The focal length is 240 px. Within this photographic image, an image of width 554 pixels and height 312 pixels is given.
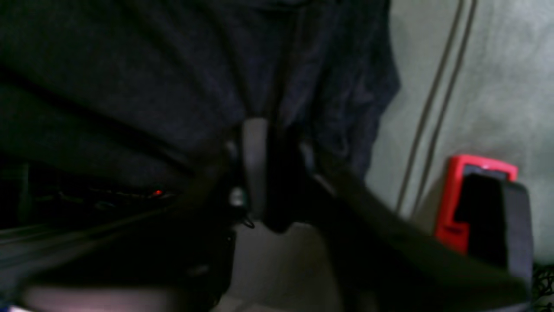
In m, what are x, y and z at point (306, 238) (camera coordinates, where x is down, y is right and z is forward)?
(0.046, 0.016, 0.131)

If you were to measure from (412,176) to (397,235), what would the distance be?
3.46 inches

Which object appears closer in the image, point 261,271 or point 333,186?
point 333,186

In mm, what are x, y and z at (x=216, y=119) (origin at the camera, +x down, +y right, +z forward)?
(-20, -33, 129)

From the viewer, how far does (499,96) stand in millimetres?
128

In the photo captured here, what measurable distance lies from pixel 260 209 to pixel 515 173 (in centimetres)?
13.7

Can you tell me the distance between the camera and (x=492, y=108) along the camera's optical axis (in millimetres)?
128

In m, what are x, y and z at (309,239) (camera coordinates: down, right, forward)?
(0.046, 0.017, 0.131)

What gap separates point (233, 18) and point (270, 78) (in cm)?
3.9

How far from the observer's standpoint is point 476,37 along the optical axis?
130 millimetres

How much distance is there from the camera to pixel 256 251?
13.3 centimetres

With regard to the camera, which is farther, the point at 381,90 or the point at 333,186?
the point at 381,90

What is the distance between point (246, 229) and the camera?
135 millimetres

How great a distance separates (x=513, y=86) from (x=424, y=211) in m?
0.084

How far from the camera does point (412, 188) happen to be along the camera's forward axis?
0.130m

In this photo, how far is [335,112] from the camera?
11.8cm

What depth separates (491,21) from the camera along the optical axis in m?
0.129

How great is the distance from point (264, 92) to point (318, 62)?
3.1cm

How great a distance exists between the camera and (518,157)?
126 millimetres

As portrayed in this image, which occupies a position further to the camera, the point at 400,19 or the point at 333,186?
the point at 400,19

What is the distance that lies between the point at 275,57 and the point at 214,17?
40 millimetres
